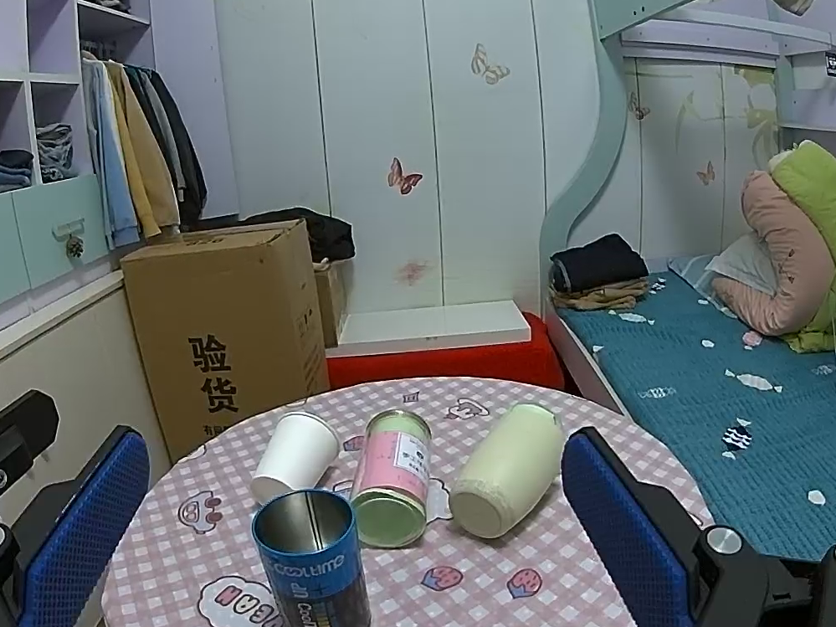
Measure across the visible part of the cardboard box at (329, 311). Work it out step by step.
Real size: about 28.7 cm
Edges: (328, 347), (331, 261)
Size in the image = sqrt((331 - 328)^2 + (347 - 261)^2) = 86 px
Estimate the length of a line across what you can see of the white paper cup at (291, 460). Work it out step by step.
Real size: about 6.1 cm
Edges: (265, 448), (321, 475)
Size in the image = sqrt((321 - 265)^2 + (475 - 448)^2) = 62 px
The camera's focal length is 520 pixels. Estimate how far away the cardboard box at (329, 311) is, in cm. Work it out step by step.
Depth = focal length * real size / size in the image = 520 * 28.7 / 86 = 173.5 cm
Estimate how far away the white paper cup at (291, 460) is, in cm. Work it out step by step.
Depth = focal length * real size / size in the image = 520 * 6.1 / 62 = 51.2 cm
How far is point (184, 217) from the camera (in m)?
1.724
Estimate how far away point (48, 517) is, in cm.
7.6
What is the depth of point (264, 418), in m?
0.663
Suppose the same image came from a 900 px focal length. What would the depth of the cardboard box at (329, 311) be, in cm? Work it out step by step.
Depth = focal length * real size / size in the image = 900 * 28.7 / 86 = 300.3 cm
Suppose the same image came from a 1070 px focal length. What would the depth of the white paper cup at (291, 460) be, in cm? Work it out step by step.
Depth = focal length * real size / size in the image = 1070 * 6.1 / 62 = 105.3 cm
